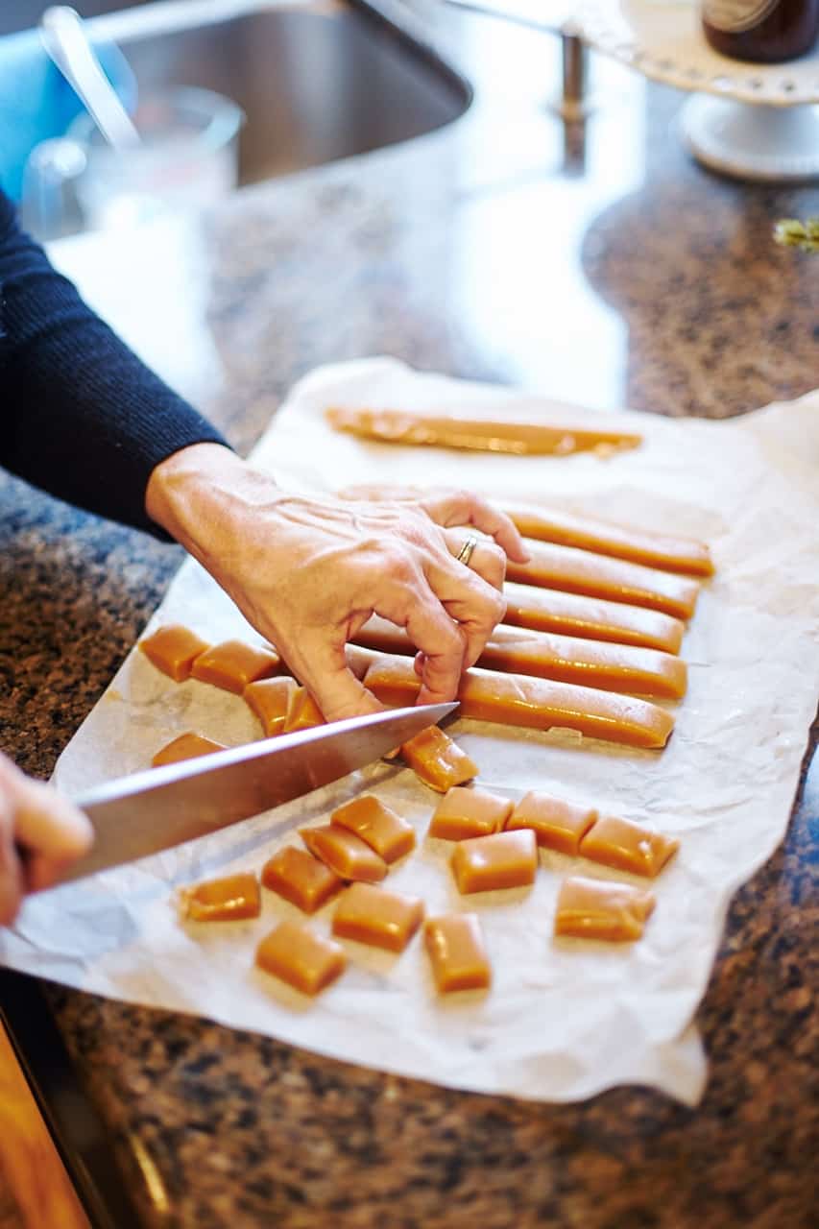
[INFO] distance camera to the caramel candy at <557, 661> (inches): 30.0
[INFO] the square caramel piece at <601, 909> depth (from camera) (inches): 25.7
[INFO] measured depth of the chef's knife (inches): 26.6
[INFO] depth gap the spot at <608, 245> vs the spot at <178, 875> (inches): 12.4
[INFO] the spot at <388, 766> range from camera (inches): 28.7
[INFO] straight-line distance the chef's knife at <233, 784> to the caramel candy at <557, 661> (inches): 6.2
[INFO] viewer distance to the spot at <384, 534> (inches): 28.5
